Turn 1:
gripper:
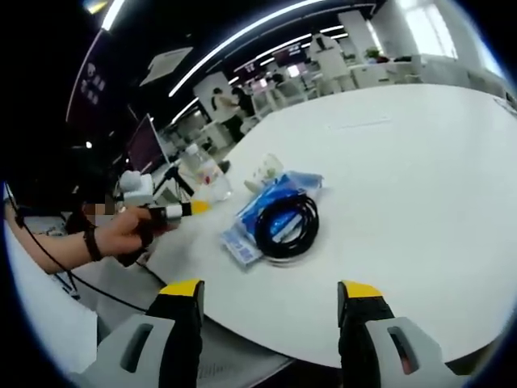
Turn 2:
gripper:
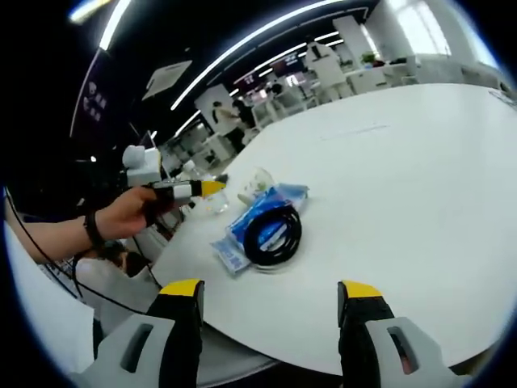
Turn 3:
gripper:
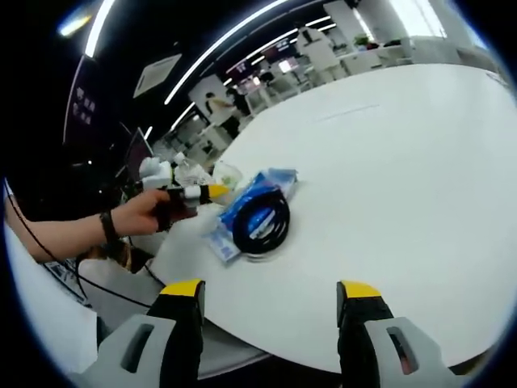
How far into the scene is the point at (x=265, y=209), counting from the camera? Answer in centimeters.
Roughly 30.3 centimeters.
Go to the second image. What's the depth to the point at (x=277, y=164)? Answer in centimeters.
Roughly 55.8 centimeters.
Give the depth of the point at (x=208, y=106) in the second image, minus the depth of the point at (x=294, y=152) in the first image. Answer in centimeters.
366.5 centimeters.
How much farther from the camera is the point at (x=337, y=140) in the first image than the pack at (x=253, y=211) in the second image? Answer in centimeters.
8.1 centimeters.
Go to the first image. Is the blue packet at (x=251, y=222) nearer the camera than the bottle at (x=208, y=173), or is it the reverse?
The blue packet.
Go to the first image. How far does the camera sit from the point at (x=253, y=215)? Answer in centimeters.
Roughly 30.8 centimeters.
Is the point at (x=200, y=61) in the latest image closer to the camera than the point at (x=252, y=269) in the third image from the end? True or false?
False.
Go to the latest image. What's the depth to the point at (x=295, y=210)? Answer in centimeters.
Roughly 28.5 centimeters.
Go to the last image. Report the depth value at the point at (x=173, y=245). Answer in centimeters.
Roughly 48.1 centimeters.
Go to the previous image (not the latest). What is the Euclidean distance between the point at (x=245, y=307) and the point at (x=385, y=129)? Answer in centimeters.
Roughly 55.2 centimeters.
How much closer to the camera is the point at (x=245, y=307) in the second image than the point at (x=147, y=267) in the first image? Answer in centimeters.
22.2 centimeters.
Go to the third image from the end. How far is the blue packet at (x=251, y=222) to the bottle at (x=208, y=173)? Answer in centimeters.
Roughly 20.9 centimeters.
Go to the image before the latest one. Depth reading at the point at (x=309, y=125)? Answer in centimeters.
Roughly 72.0 centimeters.
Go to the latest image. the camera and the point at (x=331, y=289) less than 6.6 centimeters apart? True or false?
False.
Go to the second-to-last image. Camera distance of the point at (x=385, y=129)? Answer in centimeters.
Roughly 37.6 centimeters.
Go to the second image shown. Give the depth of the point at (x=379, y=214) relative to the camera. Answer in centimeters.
Roughly 22.4 centimeters.
